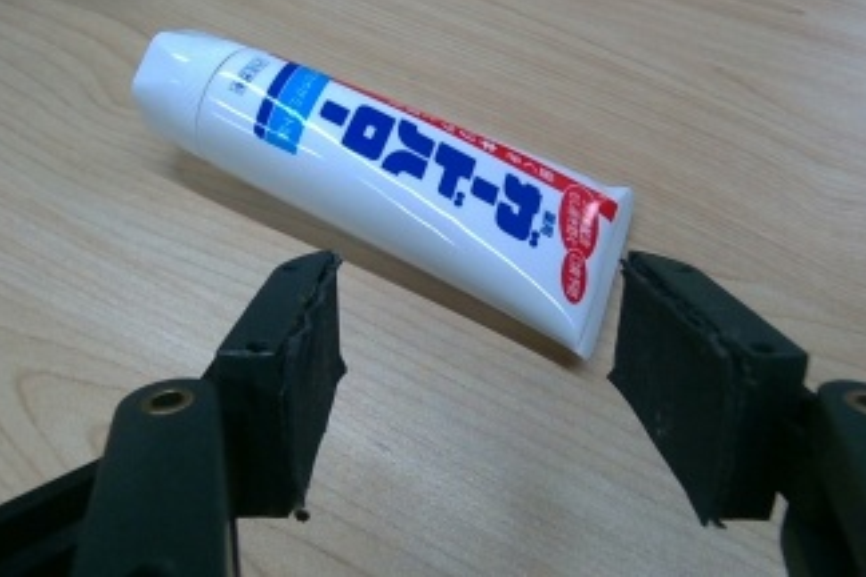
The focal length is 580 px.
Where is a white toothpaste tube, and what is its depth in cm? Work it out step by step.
Position in the image: (487, 215)
Opposite edges: (352, 234), (416, 111)
Apparent size = √((416 - 352)² + (234 - 111)²) = 139 px
Physical size ≈ 4.1 cm
Depth = focal length · physical size / apparent size = 580 · 4.1 / 139 = 17.1 cm
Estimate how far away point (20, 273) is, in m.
0.175
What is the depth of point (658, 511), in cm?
14.1
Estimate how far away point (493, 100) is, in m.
0.219
